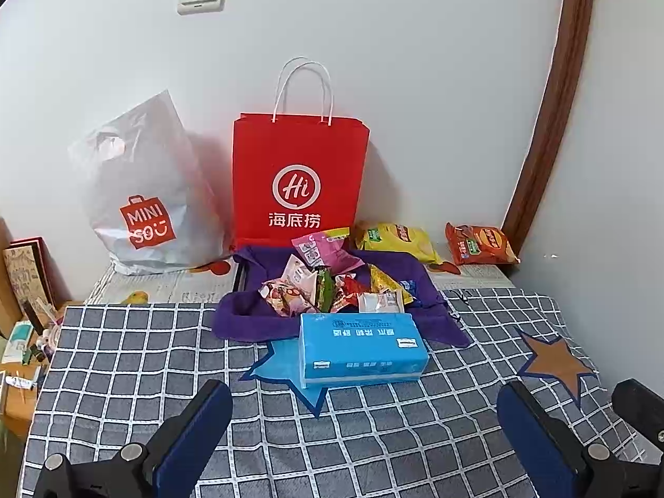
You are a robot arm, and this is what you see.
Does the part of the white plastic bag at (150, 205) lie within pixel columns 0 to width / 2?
yes

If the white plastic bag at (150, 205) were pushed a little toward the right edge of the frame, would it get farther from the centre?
no

